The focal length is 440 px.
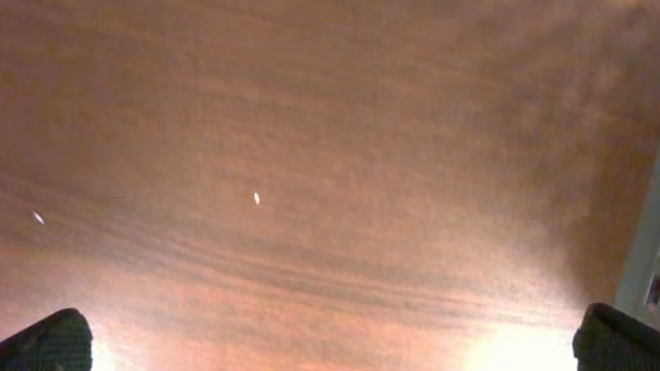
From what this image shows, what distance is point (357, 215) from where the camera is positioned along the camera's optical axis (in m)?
0.341

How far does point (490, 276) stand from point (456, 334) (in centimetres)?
5.5

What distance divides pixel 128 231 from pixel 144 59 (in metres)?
0.131

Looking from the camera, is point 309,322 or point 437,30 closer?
point 437,30

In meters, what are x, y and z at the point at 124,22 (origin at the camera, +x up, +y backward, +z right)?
(0.119, -0.326, -0.149)

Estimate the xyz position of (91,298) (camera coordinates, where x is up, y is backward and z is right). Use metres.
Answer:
(-0.088, -0.357, -0.186)

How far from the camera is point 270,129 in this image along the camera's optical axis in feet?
1.095

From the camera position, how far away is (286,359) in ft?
1.181

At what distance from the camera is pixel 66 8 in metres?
0.326

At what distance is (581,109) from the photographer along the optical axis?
1.062ft

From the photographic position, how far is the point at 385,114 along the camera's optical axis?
0.329 metres

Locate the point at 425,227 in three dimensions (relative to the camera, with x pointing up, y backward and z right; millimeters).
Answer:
(-33, -341, 74)

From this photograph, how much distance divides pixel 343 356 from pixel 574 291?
19.4 centimetres

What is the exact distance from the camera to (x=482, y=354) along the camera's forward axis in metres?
0.355

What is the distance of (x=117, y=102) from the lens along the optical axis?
33.5 cm

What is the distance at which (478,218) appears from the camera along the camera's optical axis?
33.8 centimetres

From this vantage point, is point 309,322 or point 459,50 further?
point 309,322

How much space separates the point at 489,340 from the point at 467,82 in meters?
0.207

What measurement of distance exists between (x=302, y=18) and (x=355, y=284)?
0.206m

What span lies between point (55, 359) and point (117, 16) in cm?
31.5
